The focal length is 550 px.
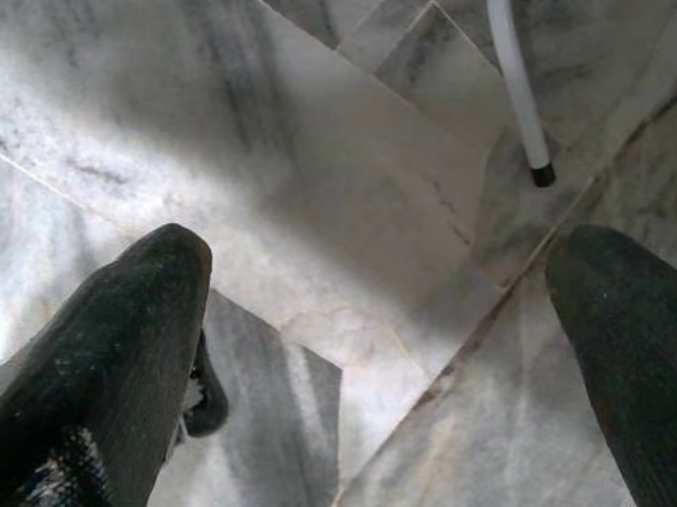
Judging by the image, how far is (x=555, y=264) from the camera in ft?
0.333

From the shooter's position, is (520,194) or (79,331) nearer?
(79,331)

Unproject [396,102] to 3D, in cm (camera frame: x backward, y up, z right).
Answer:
(-64.9, 18.1, 6.9)

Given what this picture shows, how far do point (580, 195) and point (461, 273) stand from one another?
187mm

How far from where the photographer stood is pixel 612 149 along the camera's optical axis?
693mm

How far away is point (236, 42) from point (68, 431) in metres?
0.631

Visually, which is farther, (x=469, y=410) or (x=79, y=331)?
(x=469, y=410)

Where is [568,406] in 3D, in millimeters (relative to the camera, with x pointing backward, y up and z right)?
(-694, -194, 291)

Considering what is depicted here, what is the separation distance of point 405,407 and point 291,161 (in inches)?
12.74

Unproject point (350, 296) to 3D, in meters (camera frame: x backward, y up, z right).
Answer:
(-0.650, -0.052, 0.014)

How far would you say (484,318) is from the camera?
674 mm

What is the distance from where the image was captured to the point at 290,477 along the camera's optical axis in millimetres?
648

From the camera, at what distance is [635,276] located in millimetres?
78

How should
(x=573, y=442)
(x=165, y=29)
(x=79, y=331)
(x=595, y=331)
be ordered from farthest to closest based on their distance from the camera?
(x=573, y=442) → (x=165, y=29) → (x=595, y=331) → (x=79, y=331)

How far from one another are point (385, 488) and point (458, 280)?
265mm

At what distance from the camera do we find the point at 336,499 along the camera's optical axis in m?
0.657

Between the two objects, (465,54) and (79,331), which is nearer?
(79,331)

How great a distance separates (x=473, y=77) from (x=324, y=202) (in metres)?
0.240

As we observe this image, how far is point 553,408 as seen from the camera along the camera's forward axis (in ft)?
2.270

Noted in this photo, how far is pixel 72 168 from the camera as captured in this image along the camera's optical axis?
1.984ft

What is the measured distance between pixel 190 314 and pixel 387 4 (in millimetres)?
644

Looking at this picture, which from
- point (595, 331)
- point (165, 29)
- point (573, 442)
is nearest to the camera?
point (595, 331)

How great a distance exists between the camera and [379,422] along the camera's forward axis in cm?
66.1
